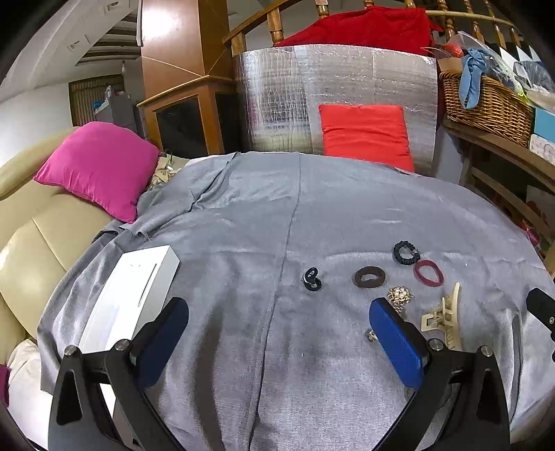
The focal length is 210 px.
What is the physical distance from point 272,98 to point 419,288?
1.02 metres

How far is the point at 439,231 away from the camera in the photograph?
367 mm

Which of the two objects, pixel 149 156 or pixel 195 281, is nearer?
pixel 195 281

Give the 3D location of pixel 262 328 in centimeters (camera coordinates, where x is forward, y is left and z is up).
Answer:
(25.5, 1.9, -11.4)

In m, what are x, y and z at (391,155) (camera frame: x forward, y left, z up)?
(0.737, -0.469, 0.341)

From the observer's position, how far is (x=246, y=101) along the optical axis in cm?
90.9

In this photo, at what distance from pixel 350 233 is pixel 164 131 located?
1006 mm

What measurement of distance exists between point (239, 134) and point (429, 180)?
3.018 feet

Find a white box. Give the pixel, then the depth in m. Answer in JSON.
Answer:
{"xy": [134, 295], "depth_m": 0.296}

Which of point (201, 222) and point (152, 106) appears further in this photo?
point (152, 106)

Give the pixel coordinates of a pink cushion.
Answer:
[99, 167]

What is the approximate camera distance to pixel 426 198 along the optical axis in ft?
1.61

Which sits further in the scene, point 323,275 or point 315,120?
point 315,120

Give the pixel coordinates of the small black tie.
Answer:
[312, 278]

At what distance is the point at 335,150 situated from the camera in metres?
0.80

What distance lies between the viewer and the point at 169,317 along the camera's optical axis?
3.36 inches

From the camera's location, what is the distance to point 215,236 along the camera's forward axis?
1.453 feet

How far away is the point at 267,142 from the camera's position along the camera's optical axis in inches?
41.21

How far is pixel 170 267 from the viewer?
329 millimetres

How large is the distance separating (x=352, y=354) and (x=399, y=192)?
503 millimetres
